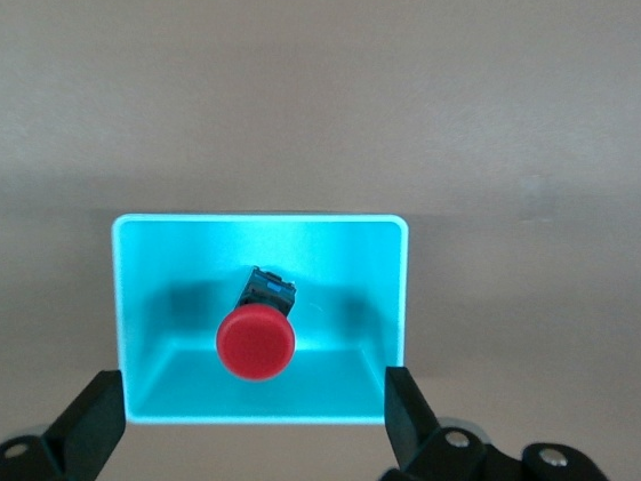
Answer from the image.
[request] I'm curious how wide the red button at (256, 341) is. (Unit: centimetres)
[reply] 3.7 centimetres, roughly.
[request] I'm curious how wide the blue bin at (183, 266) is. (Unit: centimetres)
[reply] 14.4 centimetres, roughly.
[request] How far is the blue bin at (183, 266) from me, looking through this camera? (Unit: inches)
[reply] Around 11.5 inches.
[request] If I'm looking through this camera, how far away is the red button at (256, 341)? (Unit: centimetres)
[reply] The camera is 21.1 centimetres from the red button at (256, 341).
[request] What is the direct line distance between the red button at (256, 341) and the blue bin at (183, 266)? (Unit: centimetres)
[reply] My estimate is 10.1 centimetres.
